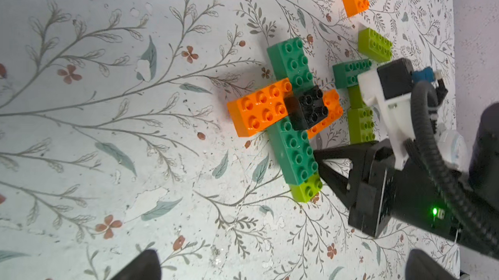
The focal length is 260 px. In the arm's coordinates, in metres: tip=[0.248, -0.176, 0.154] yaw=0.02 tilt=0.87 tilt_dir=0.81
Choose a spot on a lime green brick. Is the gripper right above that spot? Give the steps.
Lime green brick: pixel (307, 190)
Where the gripper would land: (167, 198)
Error right in the picture ≈ 0.134 m
Error up in the picture ≈ -0.005 m (measured in the arm's xy plane; from this camera angle, the point appears above the landing spot)
Picture right, in the arm's axes = (cos(yaw), sin(yaw)) = (cos(0.02), sin(0.02)) = (1.000, 0.020)
Picture up, in the arm's axes = (-sin(yaw), cos(yaw)) = (-0.020, 1.000)
Move = error right × picture right + error up × picture up = 0.134 × (1.000, 0.020) + (-0.005) × (-0.020, 1.000) = (0.134, -0.002) m
Target = tip + move = (0.248, -0.176) + (0.134, -0.002) = (0.382, -0.178) m
Distance to move = √(0.134² + (-0.002)²) = 0.134 m
Lined up (within 0.02 m)? 0.134 ≥ 0.02, so no
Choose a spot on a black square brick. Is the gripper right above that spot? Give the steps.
Black square brick: pixel (307, 107)
Where the gripper would land: (167, 198)
Error right in the picture ≈ 0.110 m
Error up in the picture ≈ 0.074 m
Picture right, in the arm's axes = (cos(yaw), sin(yaw)) = (cos(0.02), sin(0.02)) = (1.000, 0.020)
Picture up, in the arm's axes = (-sin(yaw), cos(yaw)) = (-0.020, 1.000)
Move = error right × picture right + error up × picture up = 0.110 × (1.000, 0.020) + 0.074 × (-0.020, 1.000) = (0.109, 0.076) m
Target = tip + move = (0.248, -0.176) + (0.109, 0.076) = (0.357, -0.100) m
Distance to move = √(0.109² + 0.076²) = 0.133 m
Lined up (within 0.02 m)? 0.133 ≥ 0.02, so no
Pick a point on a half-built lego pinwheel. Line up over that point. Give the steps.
Half-built lego pinwheel: pixel (287, 119)
Where the gripper would land: (167, 198)
Error right in the picture ≈ 0.100 m
Error up in the picture ≈ 0.064 m
Picture right, in the arm's axes = (cos(yaw), sin(yaw)) = (cos(0.02), sin(0.02)) = (1.000, 0.020)
Picture up, in the arm's axes = (-sin(yaw), cos(yaw)) = (-0.020, 1.000)
Move = error right × picture right + error up × picture up = 0.100 × (1.000, 0.020) + 0.064 × (-0.020, 1.000) = (0.099, 0.066) m
Target = tip + move = (0.248, -0.176) + (0.099, 0.066) = (0.347, -0.110) m
Distance to move = √(0.099² + 0.066²) = 0.119 m
Already lined up (within 0.02 m)? 0.119 ≥ 0.02, so no
